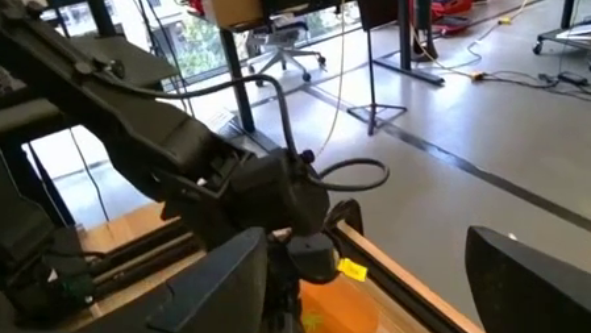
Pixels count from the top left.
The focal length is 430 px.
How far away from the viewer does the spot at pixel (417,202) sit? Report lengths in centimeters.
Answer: about 201.6 centimeters
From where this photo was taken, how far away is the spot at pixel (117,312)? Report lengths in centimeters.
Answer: about 6.6 centimeters
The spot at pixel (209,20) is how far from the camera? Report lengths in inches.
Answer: about 92.0 inches
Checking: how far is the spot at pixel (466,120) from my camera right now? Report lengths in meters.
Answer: about 2.619 meters
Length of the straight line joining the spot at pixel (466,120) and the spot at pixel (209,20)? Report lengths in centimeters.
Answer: about 163.8 centimeters
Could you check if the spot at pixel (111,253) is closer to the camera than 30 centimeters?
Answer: no
